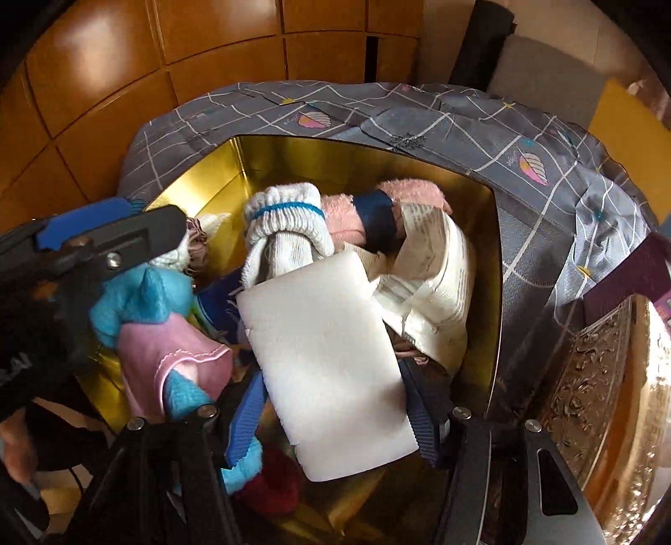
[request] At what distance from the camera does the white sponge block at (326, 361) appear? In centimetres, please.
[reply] around 10 cm
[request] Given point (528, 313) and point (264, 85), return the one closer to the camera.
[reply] point (528, 313)
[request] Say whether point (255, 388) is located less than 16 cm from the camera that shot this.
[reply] yes
